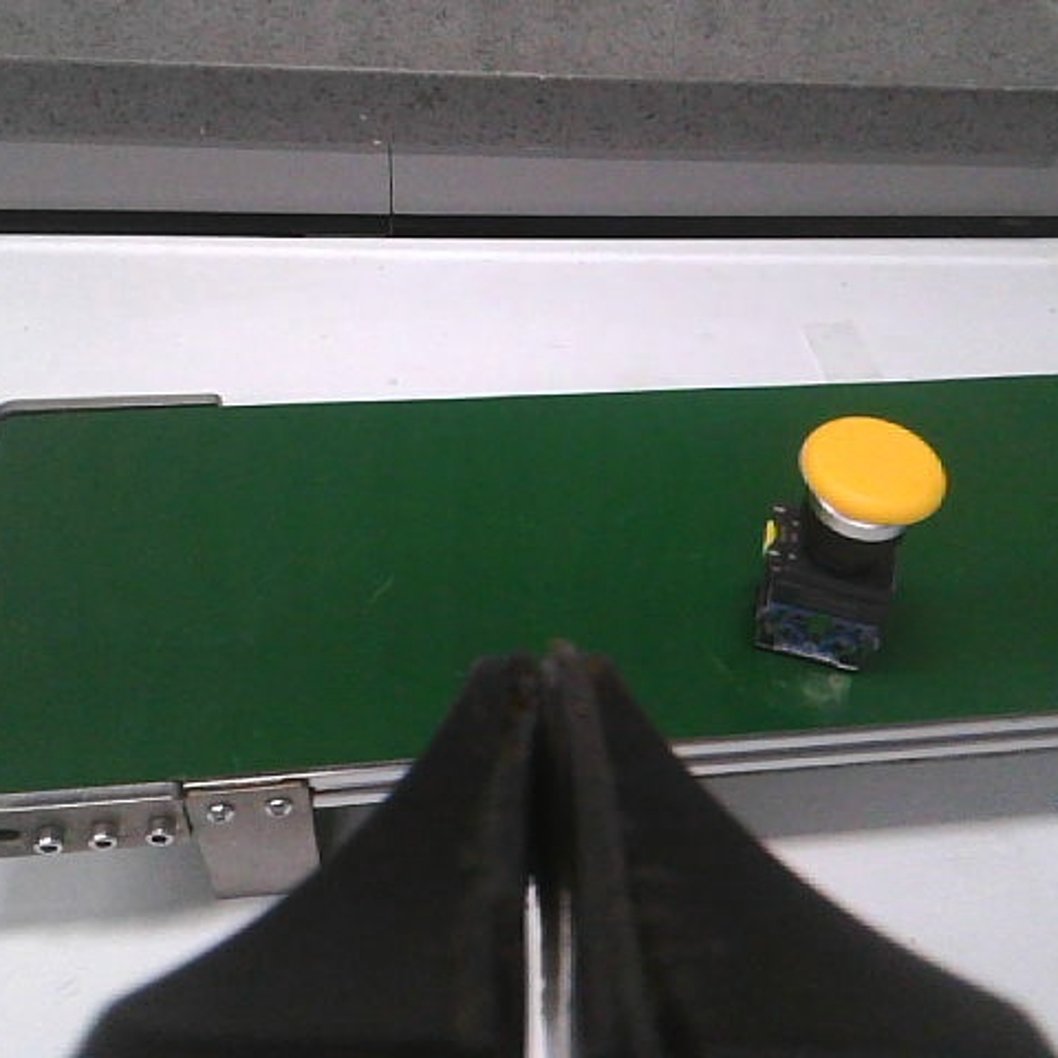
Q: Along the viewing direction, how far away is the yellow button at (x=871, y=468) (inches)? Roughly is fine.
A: 12 in or so.
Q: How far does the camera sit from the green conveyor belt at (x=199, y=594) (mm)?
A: It's roughly 336 mm from the lens.
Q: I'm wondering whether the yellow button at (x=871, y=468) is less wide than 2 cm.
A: No
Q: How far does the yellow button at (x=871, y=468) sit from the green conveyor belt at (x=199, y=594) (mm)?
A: About 205 mm.
